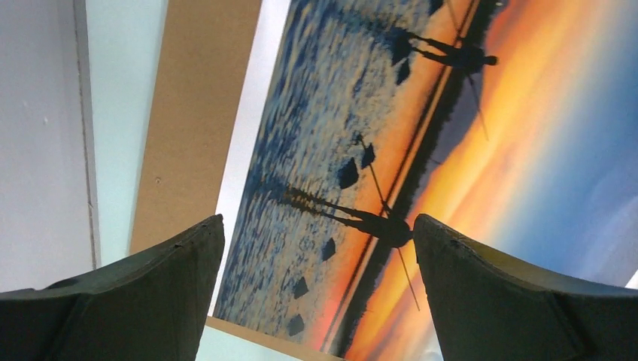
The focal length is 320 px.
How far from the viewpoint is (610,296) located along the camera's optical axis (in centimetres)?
4.8

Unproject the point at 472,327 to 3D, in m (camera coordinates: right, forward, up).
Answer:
(0.043, 0.092, -0.042)

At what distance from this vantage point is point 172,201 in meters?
0.238

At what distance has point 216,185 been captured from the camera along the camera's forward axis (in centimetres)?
23.0

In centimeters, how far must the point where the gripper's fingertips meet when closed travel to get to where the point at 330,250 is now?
9.3

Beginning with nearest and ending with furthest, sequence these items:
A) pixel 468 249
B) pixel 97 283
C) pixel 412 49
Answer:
pixel 97 283 < pixel 468 249 < pixel 412 49

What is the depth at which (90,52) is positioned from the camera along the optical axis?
0.214 metres

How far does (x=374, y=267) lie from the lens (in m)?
0.236

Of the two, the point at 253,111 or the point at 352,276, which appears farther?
the point at 352,276

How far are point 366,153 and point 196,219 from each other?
0.134 metres

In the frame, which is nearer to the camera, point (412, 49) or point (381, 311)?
point (412, 49)

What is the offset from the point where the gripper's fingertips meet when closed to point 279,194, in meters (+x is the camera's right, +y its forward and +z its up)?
(-0.028, 0.078, 0.010)

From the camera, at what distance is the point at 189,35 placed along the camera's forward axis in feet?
0.659

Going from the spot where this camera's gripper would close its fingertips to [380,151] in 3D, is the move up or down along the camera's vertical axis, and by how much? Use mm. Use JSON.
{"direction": "up", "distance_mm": 38}

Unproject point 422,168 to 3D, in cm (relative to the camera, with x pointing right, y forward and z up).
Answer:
(6.6, 21.1, 0.8)

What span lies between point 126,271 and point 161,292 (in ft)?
0.040

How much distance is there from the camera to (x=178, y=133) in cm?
22.1

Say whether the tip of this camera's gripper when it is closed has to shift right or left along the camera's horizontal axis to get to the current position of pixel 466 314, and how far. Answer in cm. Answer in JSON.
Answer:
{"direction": "right", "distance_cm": 4.5}

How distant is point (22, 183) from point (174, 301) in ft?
0.707

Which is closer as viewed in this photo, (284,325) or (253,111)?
(253,111)

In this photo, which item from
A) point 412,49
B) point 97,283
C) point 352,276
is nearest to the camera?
point 97,283

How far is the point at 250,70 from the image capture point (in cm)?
20.3

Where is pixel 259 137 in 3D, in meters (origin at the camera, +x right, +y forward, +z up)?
(-0.041, 0.216, 0.029)

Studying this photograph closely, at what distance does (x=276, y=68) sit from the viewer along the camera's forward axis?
0.660 feet

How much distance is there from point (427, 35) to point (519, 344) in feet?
0.552

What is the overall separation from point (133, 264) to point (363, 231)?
162 millimetres

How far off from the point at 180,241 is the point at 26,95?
20.1 cm
